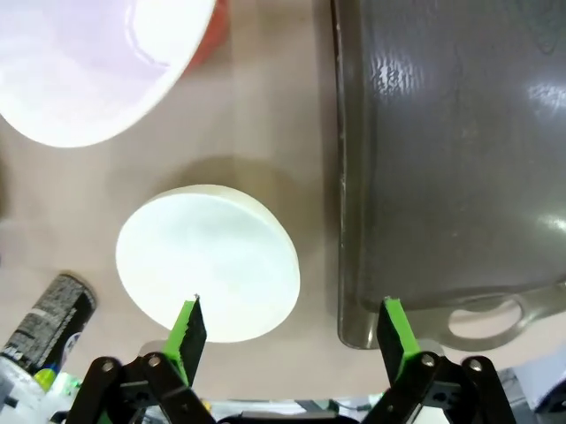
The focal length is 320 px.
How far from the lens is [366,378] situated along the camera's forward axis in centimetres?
31.2

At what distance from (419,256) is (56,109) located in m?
0.238

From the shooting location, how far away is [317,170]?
20.0 cm

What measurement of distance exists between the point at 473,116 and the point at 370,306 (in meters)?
0.167

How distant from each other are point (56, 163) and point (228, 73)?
153 millimetres

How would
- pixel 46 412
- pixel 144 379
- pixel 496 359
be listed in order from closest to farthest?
pixel 144 379, pixel 496 359, pixel 46 412

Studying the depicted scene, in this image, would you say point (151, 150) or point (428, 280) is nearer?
point (151, 150)

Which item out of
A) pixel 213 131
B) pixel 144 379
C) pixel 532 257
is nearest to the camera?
pixel 144 379

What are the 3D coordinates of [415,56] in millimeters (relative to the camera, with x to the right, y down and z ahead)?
(74, -93, 159)

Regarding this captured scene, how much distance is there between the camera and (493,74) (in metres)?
0.158

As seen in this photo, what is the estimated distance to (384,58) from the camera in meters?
0.161

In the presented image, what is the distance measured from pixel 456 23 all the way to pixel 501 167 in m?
0.102

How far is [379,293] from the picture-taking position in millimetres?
245

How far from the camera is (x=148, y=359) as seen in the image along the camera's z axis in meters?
0.090

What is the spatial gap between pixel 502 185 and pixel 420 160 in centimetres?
7.2

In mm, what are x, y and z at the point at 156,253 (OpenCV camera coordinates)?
(-76, 20, 175)

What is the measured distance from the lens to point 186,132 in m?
0.190

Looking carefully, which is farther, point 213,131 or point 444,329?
point 444,329

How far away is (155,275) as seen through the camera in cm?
18.4

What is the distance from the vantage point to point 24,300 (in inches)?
11.16

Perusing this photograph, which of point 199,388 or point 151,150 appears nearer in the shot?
point 151,150

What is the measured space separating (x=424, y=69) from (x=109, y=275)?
0.288 meters

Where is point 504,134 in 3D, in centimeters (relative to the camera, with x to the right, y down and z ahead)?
(14.6, -5.7, 17.6)
